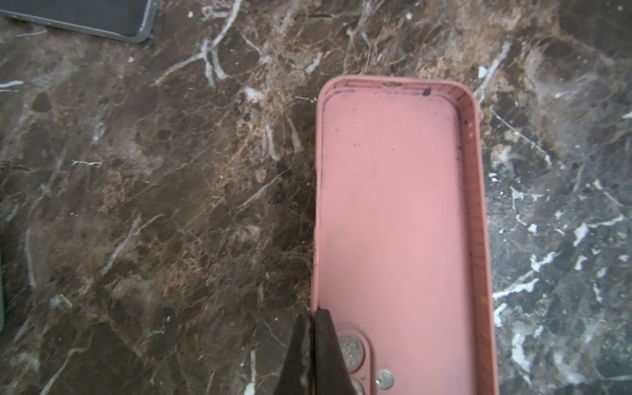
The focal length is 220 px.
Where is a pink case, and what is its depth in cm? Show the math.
Position in the image: (402, 281)
Edges: (314, 241), (486, 231)
Size in the image = √((486 - 314)² + (241 - 231)²) = 172 px
True size ≈ 7.9 cm
Distance from the camera = focal length × true size / size in the image = 220 × 7.9 / 172 = 10.1 cm
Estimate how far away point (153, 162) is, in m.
0.158
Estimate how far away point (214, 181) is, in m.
0.153
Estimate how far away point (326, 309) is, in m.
0.100
